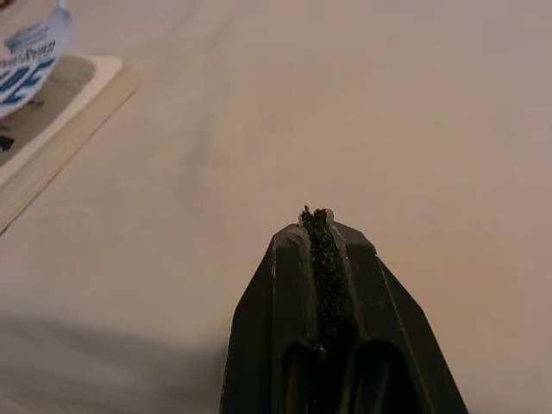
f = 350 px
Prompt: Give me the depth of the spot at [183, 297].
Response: About 0.132 m

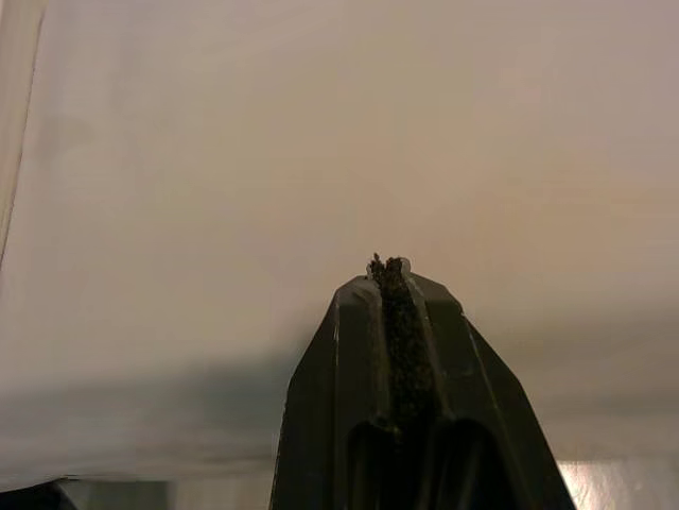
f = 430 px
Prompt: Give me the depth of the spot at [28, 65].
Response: About 0.178 m

